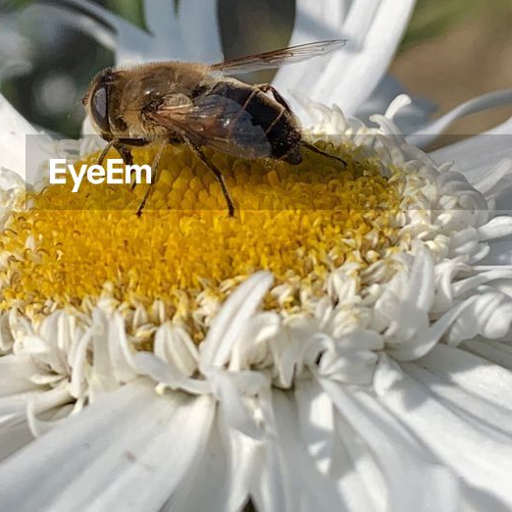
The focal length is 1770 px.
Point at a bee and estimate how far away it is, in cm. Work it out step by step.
Location: (201, 110)
Edges: (88, 113), (292, 110)
Apparent size = √((292 − 88)² + (113 − 110)²) = 204 px
Physical size ≈ 1.3 cm
Distance from the camera = focal length × physical size ÷ apparent size = 1770 × 1.3 ÷ 204 = 11.3 cm
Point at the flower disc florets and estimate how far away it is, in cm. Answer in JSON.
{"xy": [201, 257], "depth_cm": 10.4}
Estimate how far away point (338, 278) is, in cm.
10.2
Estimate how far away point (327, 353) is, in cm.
9.9
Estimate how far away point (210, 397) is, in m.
0.10
